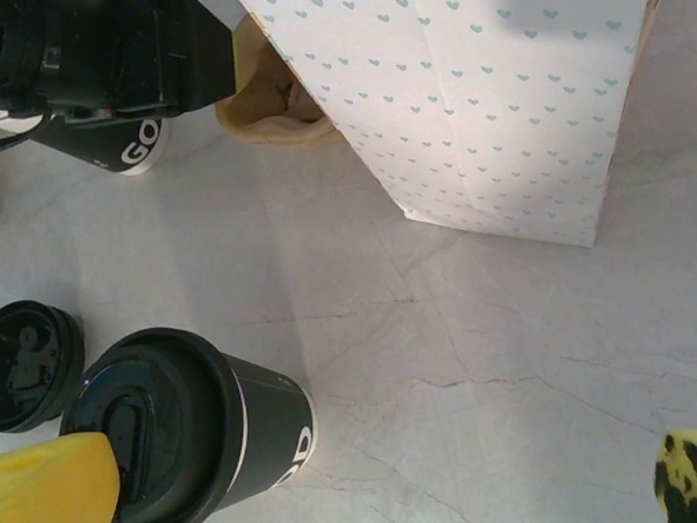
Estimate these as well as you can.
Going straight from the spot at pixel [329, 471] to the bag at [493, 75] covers 24.0 centimeters.
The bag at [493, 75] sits 16.0 centimeters from the camera.
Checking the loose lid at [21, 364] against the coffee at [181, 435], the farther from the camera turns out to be the loose lid.
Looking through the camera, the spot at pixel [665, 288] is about 27.1 centimeters away.
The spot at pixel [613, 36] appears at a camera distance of 12.9 centimeters.
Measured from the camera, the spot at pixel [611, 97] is 15.2 centimeters away.
